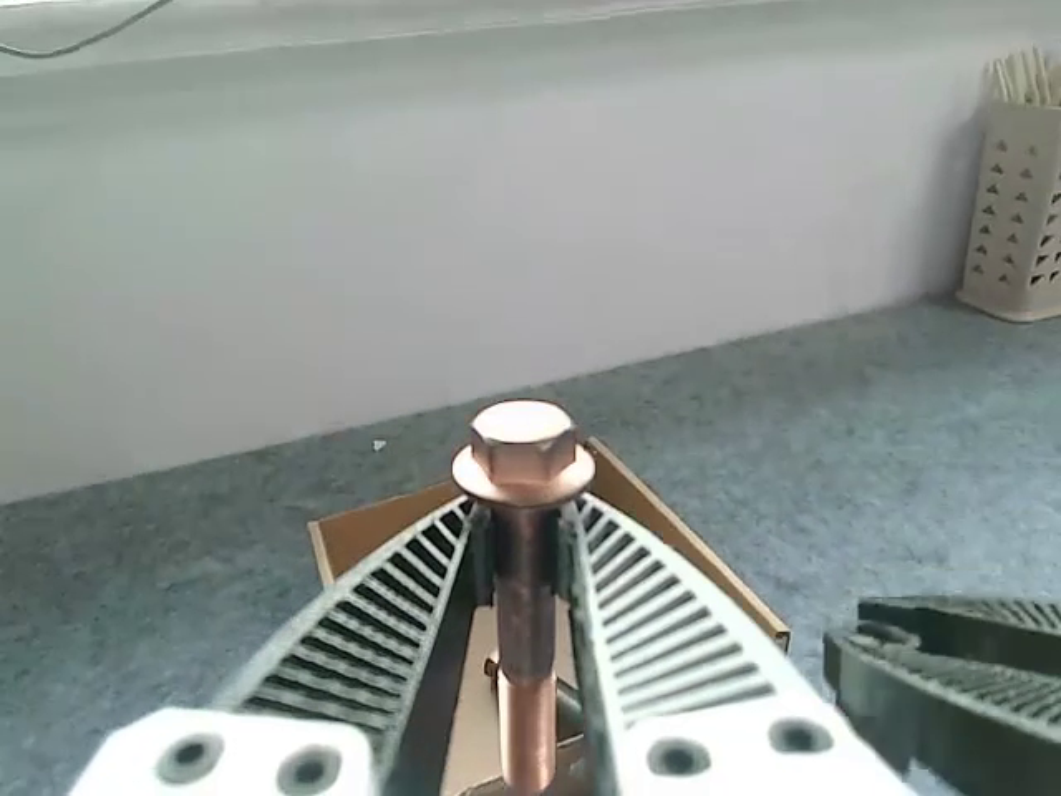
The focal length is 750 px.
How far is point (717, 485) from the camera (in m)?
0.441
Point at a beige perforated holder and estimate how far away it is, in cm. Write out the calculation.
Pixel: (1015, 198)
Endpoints: (1009, 103), (1009, 319)
Apparent size = 319 - 103 = 216 px
Actual size ≈ 16.7 cm
Depth = focal length · actual size / apparent size = 750 · 16.7 / 216 = 58.0 cm
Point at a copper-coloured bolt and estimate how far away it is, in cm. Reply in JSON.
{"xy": [523, 445], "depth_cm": 11.7}
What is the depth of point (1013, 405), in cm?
49.5
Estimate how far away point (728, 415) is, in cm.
50.7
